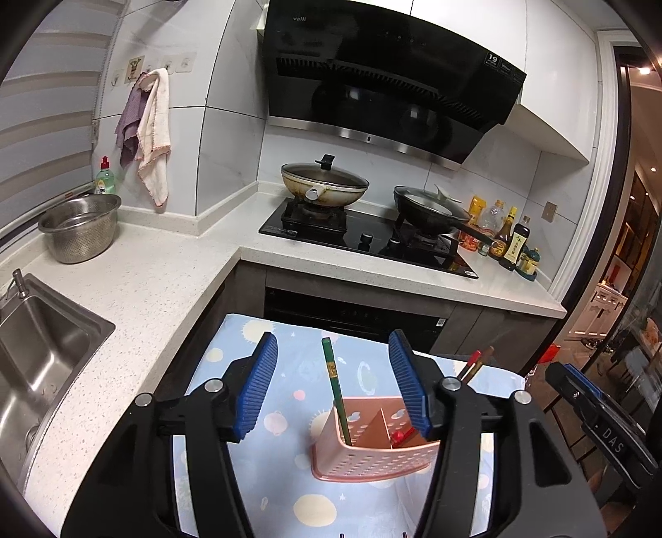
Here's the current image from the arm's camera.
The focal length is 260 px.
Q1. Need depth of the pink holder at pixel (372, 459) from the camera. No need to be exact.
A1. Around 209 millimeters.

Q2. Taking depth into account, what's the distance between the pink holder at pixel (372, 459) and pixel (344, 425)? No need to be exact.
A2. Around 52 millimeters.

Q3. What's the distance between pixel (220, 236) and pixel (389, 153)? No need to be exact.
A3. Around 824 millimeters.

Q4. Pixel (509, 137) is how far from the camera? No need to be exact.
A4. Around 961 millimeters.

Q5. Looking at this photo, is pixel (235, 86) farther from the camera than pixel (223, 388)? (yes/no)
A5. Yes.

Q6. What's the z-distance of pixel (344, 425) from the camera? No need to be exact.
A6. Around 230 millimeters.

